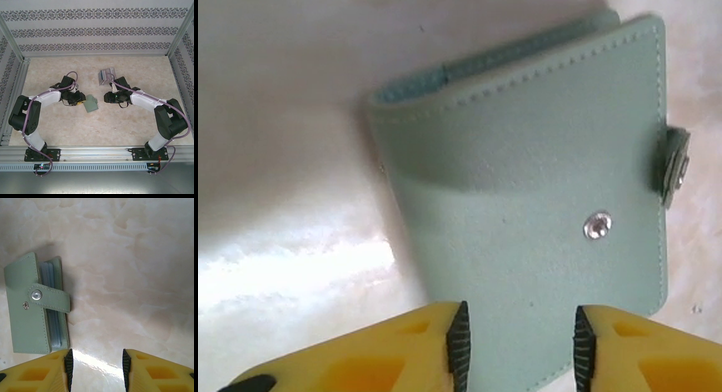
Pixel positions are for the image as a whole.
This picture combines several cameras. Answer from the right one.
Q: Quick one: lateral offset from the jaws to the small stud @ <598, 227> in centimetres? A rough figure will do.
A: right 2
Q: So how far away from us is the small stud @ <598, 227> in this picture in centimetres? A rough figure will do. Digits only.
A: 14
